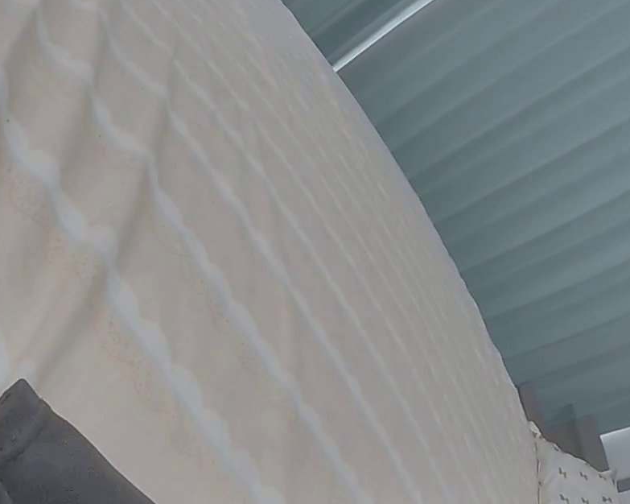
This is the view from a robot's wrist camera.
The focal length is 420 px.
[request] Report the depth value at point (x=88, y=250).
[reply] The camera is 0.180 meters from point (x=88, y=250).
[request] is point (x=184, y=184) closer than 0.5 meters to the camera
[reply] Yes.
